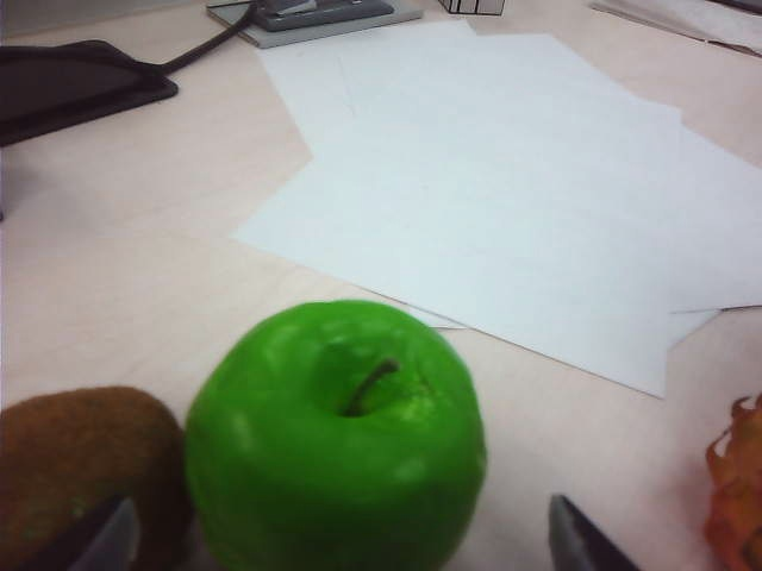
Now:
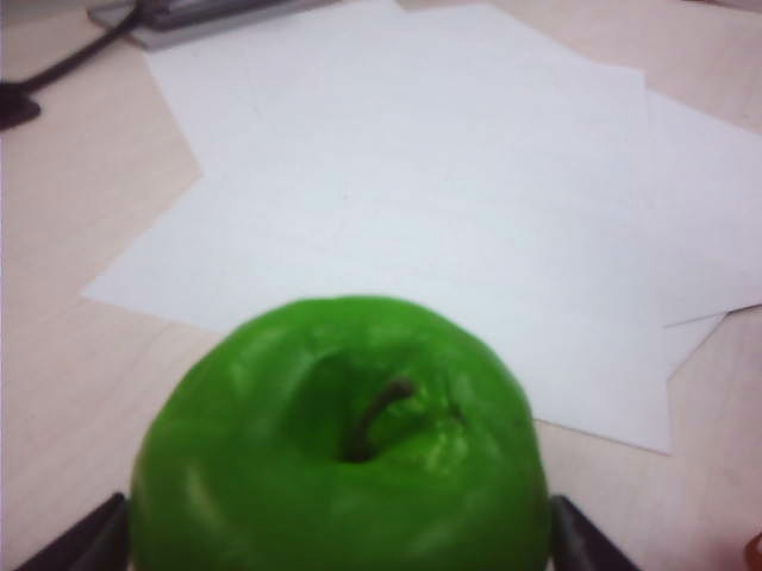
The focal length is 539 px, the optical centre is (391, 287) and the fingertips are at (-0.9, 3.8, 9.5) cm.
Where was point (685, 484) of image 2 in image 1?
[671, 420]
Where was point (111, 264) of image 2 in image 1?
[249, 218]
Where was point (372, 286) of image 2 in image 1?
[443, 257]
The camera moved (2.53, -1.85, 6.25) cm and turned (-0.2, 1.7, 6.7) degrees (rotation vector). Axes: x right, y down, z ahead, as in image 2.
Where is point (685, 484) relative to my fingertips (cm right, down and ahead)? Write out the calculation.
In image 1: (671, 420)
Lens distortion: small
Without the rotation = (671, 420) rotated by (0.2, -1.7, -6.7) degrees = (664, 384)
Disparity in y = 384 − 484 = -100 px
Pixels from centre = 384 − 287 = 97 px
Depth = (focal length × move down − pixels from centre × move ahead) / disparity = (539 × (-1.85) − 97 × 6.25) / (-100) = (-997.15 − 606.25) / (-100) = -1603.4 / (-100) = 16.0 cm
Right of the camera = (x − centre x) × depth / focal length = (685 − 391) × 16.0 / 539 = 8.7 cm
Down from the camera = (y − centre y) × depth / focal length = (484 − 287) × 16.0 / 539 = 5.8 cm
From the fingertips = (right, down, depth) − fingertips = (8.7, 5.8, 16.0) − (-0.9, 3.8, 9.5) = (9.6, 2.0, 6.5) cm
Between the fingers? no
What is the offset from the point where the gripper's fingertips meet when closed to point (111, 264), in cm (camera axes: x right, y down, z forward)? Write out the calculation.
In image 1: (249, 218)
Lens distortion: small
Without the rotation = (249, 218) rotated by (0.2, -1.7, -6.7) degrees = (224, 234)
Disparity in x = 224 − 111 = 113 px
Pixels from centre = 224 − 391 = -167 px
Depth = (focal length × move right − pixels from centre × move ahead) / disparity = (539 × 2.53 − (-167) × 6.25) / 113 = (1363.67 − (-1043.75)) / 113 = 2407.42 / 113 = 21.3 cm
Right of the camera = (x − centre x) × depth / focal length = (111 − 391) × 21.3 / 539 = -11.1 cm
Down from the camera = (y − centre y) × depth / focal length = (264 − 287) × 21.3 / 539 = -0.9 cm
From the fingertips = (right, down, depth) − fingertips = (-11.1, -0.9, 21.3) − (-0.9, 3.8, 9.5) = (-10.2, -4.7, 11.8) cm
Between the fingers? no
